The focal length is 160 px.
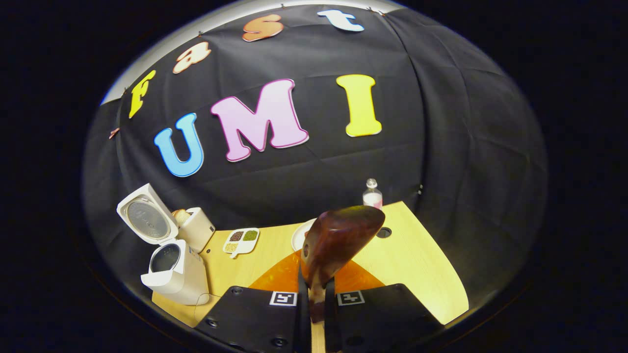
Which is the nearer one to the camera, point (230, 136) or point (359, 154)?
point (230, 136)

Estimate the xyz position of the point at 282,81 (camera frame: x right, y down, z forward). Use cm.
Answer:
(-12.7, -44.2, 49.3)

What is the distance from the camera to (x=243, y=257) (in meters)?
0.471

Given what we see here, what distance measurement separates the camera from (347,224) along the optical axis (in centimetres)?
6.7

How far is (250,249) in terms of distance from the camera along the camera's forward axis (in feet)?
1.634

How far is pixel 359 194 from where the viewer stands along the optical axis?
72.8 centimetres

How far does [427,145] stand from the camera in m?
0.642

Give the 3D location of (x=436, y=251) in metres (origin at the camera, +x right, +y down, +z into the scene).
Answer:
(0.341, 0.227, 0.297)

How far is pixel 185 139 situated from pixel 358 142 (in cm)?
79.1

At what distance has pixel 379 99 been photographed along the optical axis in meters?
0.555

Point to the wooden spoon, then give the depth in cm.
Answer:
(338, 245), 6.6 cm

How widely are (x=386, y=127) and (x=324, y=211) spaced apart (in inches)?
20.89

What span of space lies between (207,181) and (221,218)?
24.3cm

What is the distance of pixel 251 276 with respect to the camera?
15.01 inches

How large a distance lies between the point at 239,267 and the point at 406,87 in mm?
1115

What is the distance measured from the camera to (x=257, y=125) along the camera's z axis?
555mm

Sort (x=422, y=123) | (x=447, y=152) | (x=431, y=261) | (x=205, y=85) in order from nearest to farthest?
(x=431, y=261) → (x=205, y=85) → (x=447, y=152) → (x=422, y=123)

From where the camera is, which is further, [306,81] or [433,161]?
[433,161]
